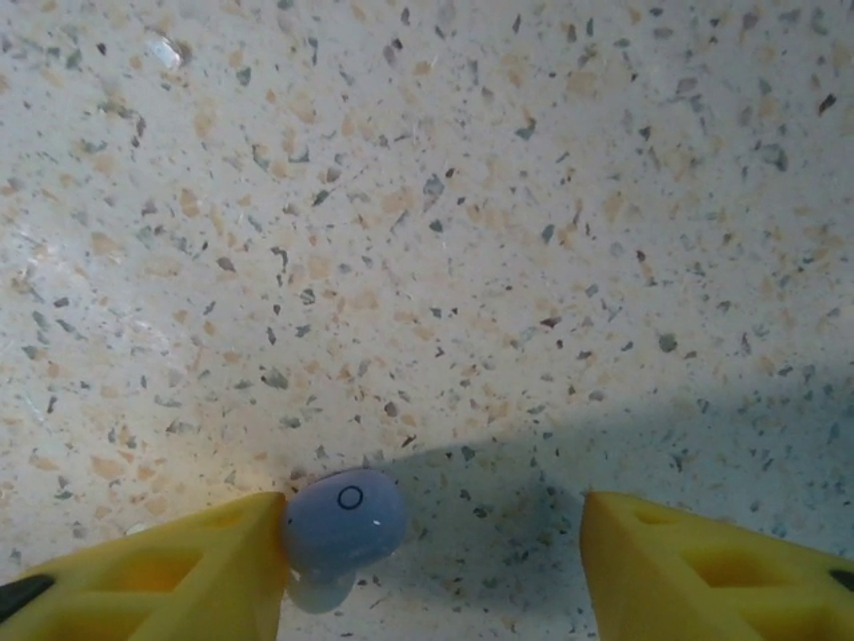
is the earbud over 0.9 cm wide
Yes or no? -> Yes
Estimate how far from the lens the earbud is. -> 8.4 cm
